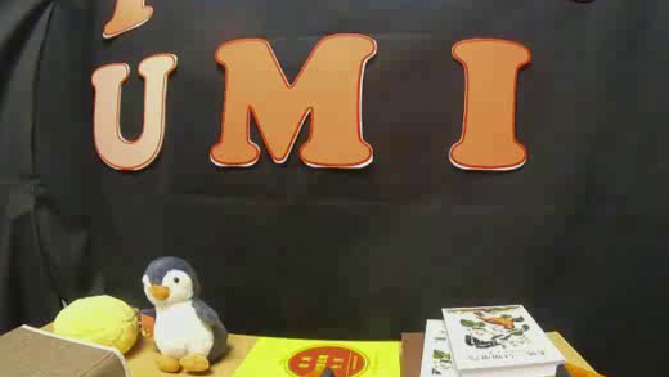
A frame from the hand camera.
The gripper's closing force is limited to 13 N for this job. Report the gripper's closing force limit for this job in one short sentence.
The closing force limit is 13 N.
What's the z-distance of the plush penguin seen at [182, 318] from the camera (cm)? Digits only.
66.2
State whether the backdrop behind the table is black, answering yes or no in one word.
Yes
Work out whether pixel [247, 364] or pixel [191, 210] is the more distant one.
pixel [191, 210]
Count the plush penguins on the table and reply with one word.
One
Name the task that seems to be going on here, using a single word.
Grasping
